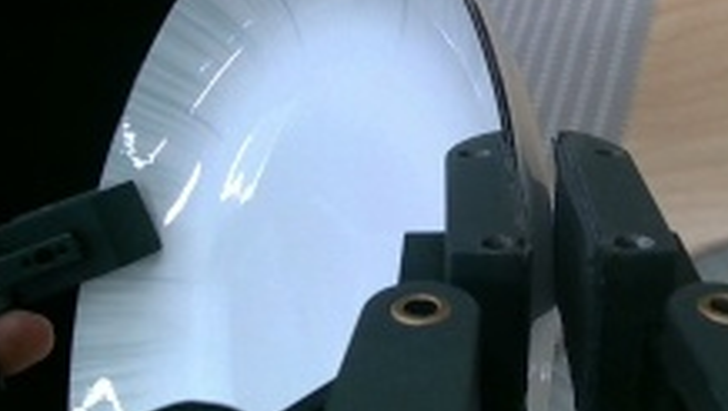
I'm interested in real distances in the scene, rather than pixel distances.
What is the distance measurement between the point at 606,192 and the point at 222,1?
0.142 meters

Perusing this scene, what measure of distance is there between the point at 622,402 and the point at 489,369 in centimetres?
1.5

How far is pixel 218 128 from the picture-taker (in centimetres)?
21.4

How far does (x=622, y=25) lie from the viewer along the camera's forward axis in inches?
11.81

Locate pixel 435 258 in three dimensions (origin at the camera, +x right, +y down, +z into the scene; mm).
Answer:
(9, 6, 84)

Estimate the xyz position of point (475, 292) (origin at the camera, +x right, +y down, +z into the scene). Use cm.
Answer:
(1.2, 0.9, 7.6)

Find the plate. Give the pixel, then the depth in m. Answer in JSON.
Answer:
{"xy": [298, 165], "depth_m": 0.199}

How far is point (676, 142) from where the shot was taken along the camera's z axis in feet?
0.829

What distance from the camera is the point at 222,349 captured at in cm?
21.4

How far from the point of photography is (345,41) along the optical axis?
0.180 metres

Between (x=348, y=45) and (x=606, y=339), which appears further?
(x=348, y=45)

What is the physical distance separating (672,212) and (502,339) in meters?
0.189

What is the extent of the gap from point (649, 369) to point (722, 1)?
24.2cm

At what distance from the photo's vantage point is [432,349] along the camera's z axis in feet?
0.214

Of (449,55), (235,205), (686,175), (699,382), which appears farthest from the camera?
(686,175)

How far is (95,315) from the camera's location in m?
0.238

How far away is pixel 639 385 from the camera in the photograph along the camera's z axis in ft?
0.245

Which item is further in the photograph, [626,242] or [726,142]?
[726,142]
